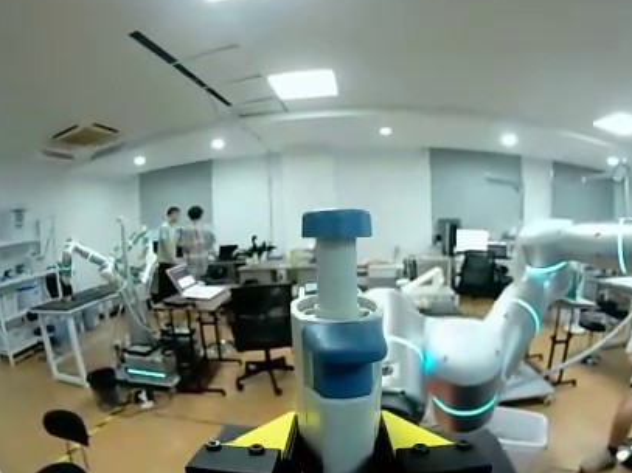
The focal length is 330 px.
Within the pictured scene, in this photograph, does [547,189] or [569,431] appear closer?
[569,431]

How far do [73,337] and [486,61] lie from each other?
416.6cm

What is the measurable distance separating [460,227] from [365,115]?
265.4cm

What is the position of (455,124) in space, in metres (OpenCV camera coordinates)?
(1.756, -1.508, 3.836)

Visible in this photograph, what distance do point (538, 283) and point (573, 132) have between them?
440.1cm

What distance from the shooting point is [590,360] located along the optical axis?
89.54 inches

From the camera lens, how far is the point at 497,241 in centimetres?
507.0

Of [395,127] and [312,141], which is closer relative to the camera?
[395,127]

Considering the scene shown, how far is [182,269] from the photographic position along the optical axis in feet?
8.762

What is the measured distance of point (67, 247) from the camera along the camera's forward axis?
80.57 inches

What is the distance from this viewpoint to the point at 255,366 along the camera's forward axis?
8.542 feet

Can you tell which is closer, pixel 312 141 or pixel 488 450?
pixel 488 450

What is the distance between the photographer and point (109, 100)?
8.206ft

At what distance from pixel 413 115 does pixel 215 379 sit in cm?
346.0

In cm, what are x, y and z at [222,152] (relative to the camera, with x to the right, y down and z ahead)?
(-151.0, -140.0, 513.3)

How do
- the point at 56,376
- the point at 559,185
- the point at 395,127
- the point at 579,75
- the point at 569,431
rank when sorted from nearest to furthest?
1. the point at 569,431
2. the point at 579,75
3. the point at 56,376
4. the point at 395,127
5. the point at 559,185

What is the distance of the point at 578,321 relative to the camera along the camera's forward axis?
276.2 cm

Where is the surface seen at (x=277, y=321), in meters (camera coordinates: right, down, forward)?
(-0.287, 0.617, 2.337)

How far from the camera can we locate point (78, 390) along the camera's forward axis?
2.160m

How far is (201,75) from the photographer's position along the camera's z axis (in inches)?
98.70

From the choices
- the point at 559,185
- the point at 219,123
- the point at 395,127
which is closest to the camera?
the point at 219,123

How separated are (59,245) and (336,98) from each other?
169.62 inches

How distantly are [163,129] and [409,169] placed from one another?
3767mm
